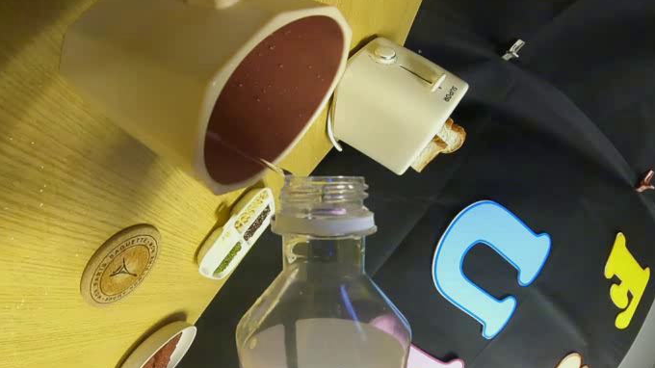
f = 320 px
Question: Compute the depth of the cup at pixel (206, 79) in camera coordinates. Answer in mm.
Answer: 54 mm

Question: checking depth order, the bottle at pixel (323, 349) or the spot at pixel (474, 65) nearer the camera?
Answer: The bottle at pixel (323, 349)

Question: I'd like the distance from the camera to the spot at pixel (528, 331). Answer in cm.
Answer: 64.2 cm

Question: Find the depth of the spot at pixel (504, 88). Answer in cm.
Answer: 85.4 cm

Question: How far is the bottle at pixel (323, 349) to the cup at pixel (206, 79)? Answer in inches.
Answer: 3.3 in

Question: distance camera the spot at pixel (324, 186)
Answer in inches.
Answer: 3.6 in

